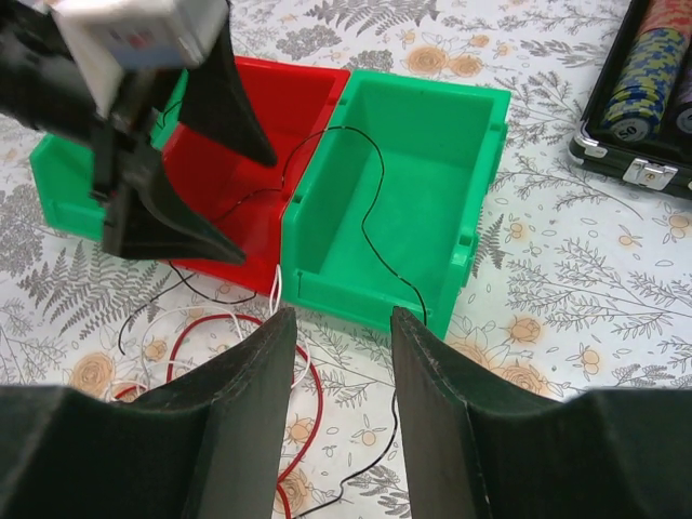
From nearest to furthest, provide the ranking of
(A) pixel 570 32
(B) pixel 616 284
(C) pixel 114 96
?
(C) pixel 114 96
(B) pixel 616 284
(A) pixel 570 32

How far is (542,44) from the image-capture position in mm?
415

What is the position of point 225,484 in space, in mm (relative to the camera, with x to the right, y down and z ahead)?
(-19, 35, 66)

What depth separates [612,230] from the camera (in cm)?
32.1

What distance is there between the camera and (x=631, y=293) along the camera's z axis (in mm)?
299

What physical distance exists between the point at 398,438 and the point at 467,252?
0.134 m

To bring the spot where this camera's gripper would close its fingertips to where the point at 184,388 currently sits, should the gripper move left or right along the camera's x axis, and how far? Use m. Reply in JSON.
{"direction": "left", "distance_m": 0.028}

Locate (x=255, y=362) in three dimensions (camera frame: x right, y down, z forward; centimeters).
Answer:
(-2.0, 2.2, 9.4)

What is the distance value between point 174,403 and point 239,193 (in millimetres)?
345

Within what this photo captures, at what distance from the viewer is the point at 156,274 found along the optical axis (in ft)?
1.229

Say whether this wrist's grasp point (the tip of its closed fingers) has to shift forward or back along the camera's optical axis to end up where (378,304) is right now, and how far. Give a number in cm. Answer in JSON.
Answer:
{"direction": "forward", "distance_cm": 13.4}

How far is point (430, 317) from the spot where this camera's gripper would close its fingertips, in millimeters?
132

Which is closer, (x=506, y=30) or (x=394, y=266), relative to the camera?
(x=394, y=266)

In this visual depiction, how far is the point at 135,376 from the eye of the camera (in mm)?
336

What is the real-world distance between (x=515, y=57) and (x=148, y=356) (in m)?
0.433

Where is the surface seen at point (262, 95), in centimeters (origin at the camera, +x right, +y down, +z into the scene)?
(-7.5, -15.0, 37.7)

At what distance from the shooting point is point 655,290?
0.974ft

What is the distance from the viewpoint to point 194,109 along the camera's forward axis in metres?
0.289

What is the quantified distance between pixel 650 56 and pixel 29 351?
0.565m

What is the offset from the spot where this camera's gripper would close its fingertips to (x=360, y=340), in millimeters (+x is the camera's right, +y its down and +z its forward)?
(12, 38, 169)

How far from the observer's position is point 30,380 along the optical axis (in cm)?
35.0

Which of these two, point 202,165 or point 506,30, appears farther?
point 506,30

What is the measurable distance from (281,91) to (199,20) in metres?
0.206

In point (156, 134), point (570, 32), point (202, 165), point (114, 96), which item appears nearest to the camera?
point (114, 96)

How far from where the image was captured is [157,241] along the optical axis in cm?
26.0

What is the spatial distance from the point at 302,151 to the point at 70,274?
0.843ft

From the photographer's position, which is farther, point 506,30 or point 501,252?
point 506,30
